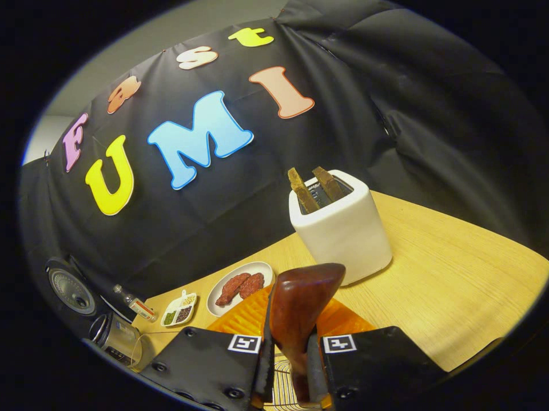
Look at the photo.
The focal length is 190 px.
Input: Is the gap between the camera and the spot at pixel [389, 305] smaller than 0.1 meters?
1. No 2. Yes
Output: 1.
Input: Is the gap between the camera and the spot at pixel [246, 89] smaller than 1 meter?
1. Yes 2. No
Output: 1.
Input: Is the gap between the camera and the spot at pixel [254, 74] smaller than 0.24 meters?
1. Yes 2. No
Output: 2.
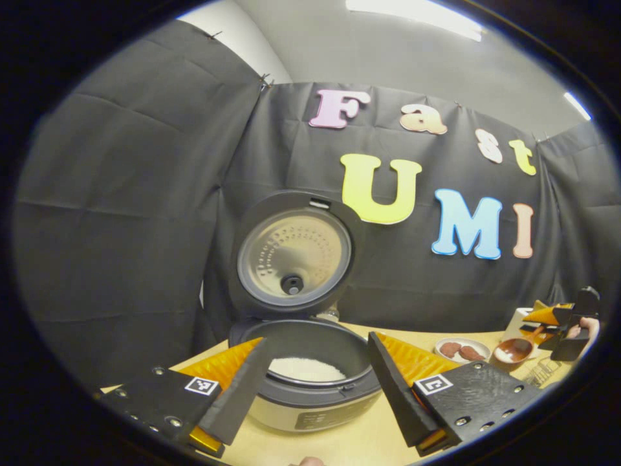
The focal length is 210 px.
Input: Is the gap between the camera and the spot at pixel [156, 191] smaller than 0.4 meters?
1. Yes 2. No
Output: 2.
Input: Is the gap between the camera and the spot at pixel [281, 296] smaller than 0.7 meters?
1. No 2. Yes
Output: 2.
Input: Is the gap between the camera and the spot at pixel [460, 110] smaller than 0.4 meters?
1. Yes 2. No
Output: 2.
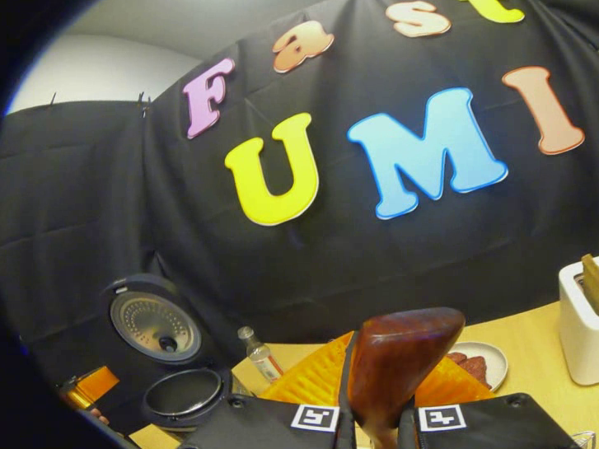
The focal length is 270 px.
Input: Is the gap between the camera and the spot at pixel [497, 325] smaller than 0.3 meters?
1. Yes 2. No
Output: 2.
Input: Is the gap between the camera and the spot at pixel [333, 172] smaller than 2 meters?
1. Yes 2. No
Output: 1.
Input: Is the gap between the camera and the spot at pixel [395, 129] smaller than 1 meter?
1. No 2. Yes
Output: 2.
